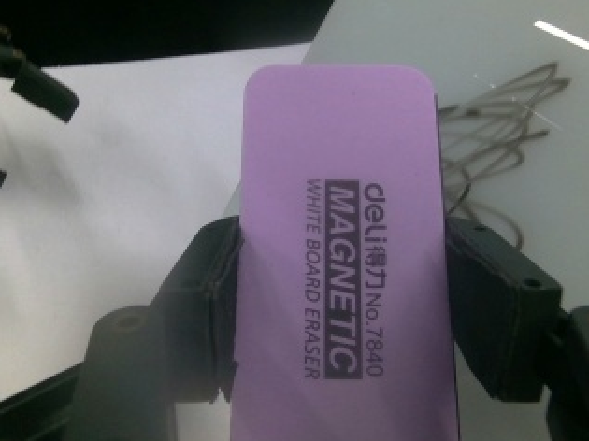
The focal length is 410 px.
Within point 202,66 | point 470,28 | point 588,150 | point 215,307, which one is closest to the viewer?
point 215,307

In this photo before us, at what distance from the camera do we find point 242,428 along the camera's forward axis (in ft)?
0.27

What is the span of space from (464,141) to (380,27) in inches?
2.71

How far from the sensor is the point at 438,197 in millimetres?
89

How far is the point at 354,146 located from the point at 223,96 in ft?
1.25

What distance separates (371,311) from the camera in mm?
85

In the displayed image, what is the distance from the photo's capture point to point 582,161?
14.1 cm

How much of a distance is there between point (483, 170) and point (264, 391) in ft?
0.41

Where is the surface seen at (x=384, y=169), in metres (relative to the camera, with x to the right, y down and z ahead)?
(0.020, -0.011, 0.090)

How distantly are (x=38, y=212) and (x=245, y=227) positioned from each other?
0.889 feet

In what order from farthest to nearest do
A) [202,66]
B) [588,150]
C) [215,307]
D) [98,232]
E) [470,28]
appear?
[202,66], [98,232], [470,28], [588,150], [215,307]

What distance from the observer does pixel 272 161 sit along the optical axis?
0.09m

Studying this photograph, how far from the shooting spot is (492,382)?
0.07 m

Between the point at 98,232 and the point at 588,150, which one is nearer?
the point at 588,150

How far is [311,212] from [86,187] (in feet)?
0.94

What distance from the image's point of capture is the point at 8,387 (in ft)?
0.71

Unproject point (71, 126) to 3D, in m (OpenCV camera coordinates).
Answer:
(-0.199, -0.085, 0.368)

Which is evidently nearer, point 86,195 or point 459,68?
point 459,68

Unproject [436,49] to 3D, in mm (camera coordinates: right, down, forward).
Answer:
(61, -73, 172)

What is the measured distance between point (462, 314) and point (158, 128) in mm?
361

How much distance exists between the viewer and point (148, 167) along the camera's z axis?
348 mm

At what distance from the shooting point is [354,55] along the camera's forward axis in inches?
7.79
